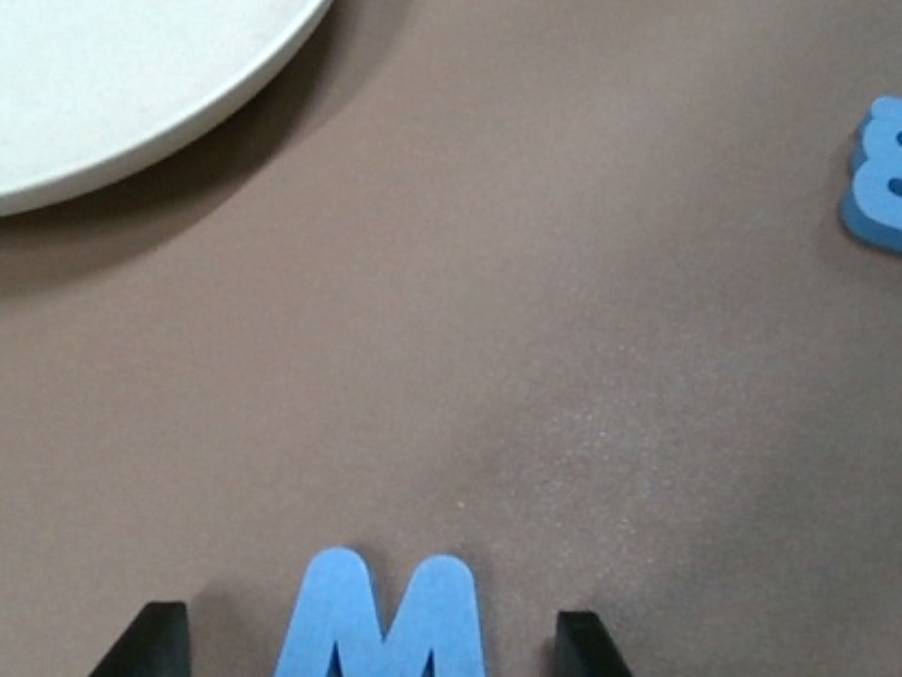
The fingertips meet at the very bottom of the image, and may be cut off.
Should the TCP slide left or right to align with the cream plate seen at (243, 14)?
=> left
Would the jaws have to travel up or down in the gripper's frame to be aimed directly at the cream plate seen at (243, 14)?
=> up
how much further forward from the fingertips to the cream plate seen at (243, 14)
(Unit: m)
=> 0.068 m
